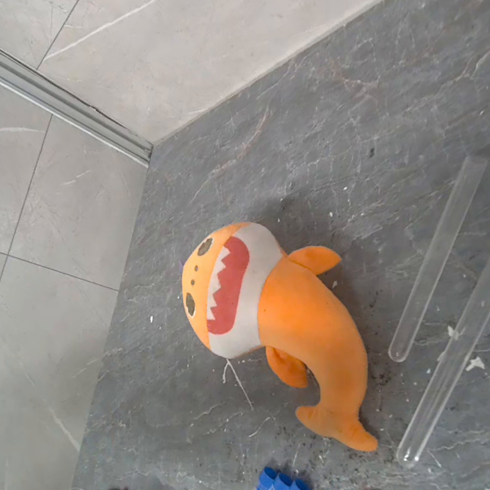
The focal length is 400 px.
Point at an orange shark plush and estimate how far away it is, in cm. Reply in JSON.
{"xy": [254, 295], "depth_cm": 32.9}
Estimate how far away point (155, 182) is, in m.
0.73
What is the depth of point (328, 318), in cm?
30.5
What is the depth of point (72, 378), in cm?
72.2
